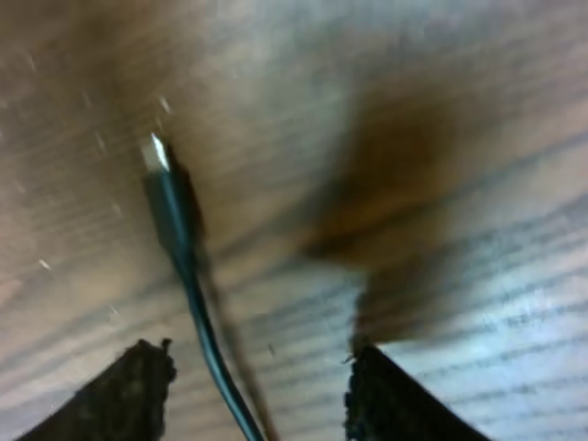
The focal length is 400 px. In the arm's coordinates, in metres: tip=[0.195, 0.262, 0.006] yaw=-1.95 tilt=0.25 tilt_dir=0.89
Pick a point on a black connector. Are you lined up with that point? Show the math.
Black connector: pixel (167, 183)
Spot straight below the gripper: (278, 323)
Gap right in the picture ≈ -0.028 m
Gap up in the picture ≈ 0.040 m
Picture right, in the arm's axes = (cos(yaw), sin(yaw)) = (cos(-1.95), sin(-1.95)) = (-0.370, -0.929)
Picture up, in the arm's axes = (-sin(yaw), cos(yaw)) = (0.929, -0.370)
Move = gap right × picture right + gap up × picture up = -0.028 × (-0.370, -0.929) + 0.040 × (0.929, -0.370) = (0.048, 0.011) m
New position = tip + move = (0.195, 0.262) + (0.048, 0.011) = (0.243, 0.273) m
Distance to move = √(0.048² + 0.011²) = 0.049 m
Lined up (within 0.02 m)? 0.049 ≥ 0.02, so no
